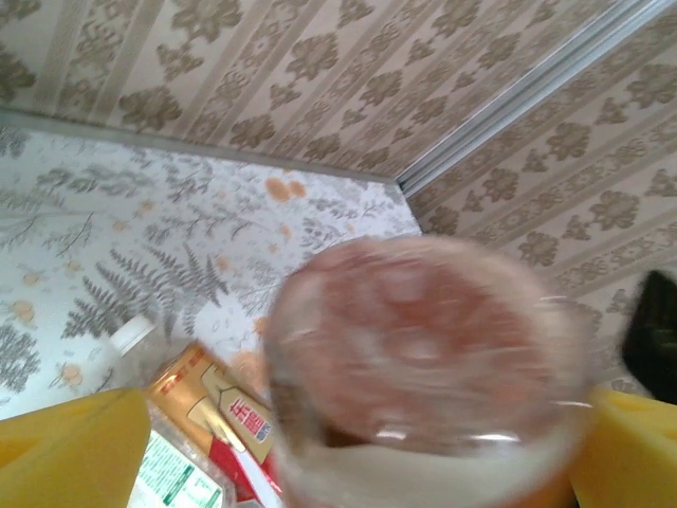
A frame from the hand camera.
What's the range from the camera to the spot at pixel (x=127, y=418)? 8.5cm.
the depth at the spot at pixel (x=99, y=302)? 34.4cm.
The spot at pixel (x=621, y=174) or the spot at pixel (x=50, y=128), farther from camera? The spot at pixel (x=621, y=174).
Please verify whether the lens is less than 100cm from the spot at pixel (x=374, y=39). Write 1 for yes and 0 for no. 1
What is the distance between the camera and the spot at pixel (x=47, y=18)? 33.2cm.
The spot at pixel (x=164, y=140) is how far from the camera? 49.5cm.
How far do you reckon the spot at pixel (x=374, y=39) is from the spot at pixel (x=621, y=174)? 45.7cm.
